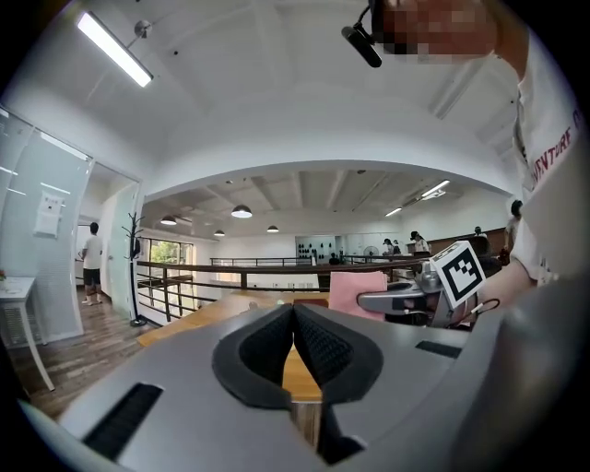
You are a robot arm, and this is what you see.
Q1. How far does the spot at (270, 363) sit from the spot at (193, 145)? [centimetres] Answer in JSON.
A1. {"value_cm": 283.6}

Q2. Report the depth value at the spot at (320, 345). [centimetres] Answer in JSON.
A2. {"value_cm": 7.0}

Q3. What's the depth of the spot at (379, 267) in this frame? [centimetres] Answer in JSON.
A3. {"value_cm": 124.8}

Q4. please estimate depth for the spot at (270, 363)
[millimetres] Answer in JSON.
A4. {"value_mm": 73}

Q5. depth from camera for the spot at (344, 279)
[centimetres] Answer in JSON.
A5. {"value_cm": 24.0}

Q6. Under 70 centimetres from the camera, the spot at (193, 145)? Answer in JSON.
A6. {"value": false}

